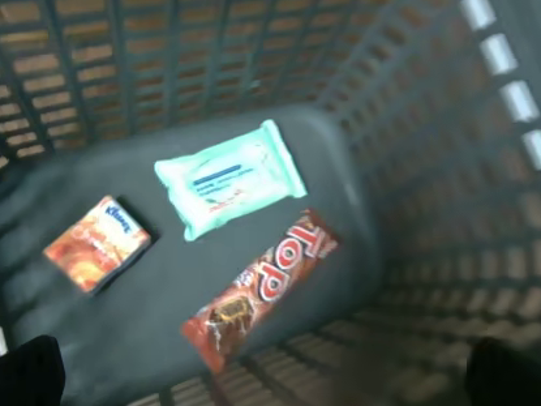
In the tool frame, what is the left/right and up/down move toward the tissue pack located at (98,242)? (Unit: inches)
5.4 inches left, then 4.3 inches down.

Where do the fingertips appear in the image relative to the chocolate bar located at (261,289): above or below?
Below.

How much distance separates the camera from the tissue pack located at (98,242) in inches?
14.2 inches.

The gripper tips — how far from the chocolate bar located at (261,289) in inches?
11.9 inches.

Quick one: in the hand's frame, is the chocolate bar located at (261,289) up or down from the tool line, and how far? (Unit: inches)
6.6 inches down.

